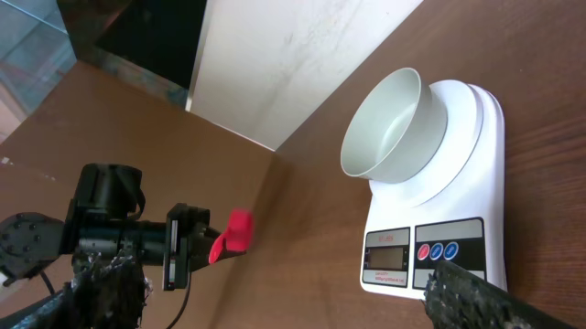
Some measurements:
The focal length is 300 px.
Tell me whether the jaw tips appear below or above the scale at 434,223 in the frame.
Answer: below
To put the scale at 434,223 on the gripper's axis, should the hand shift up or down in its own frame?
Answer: down
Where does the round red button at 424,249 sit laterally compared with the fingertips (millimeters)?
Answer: right: 117 millimeters
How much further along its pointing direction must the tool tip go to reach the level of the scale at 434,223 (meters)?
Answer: ~0.143 meters
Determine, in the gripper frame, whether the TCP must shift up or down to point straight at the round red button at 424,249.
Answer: down
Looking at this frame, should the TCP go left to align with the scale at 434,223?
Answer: no
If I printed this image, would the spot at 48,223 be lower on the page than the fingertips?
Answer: no
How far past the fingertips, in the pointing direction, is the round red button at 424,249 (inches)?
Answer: ~5.3 inches
